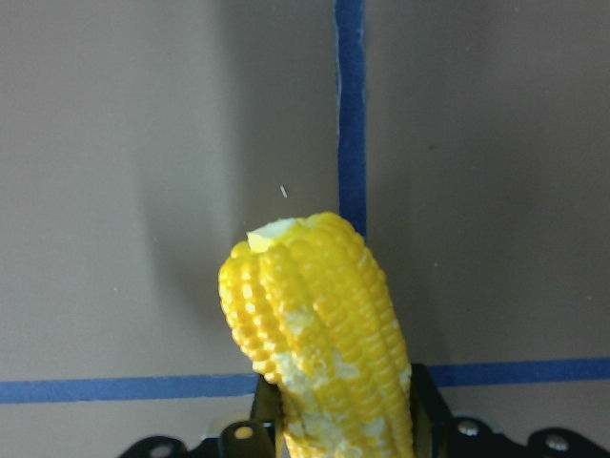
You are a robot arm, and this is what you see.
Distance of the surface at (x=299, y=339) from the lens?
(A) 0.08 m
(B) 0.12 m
(B)

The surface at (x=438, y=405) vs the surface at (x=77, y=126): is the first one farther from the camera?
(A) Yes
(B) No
(B)

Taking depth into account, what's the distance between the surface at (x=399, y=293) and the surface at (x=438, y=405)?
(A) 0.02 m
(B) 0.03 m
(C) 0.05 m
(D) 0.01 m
(C)

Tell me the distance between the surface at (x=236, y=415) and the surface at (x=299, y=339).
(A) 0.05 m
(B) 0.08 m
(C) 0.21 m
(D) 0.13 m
(B)

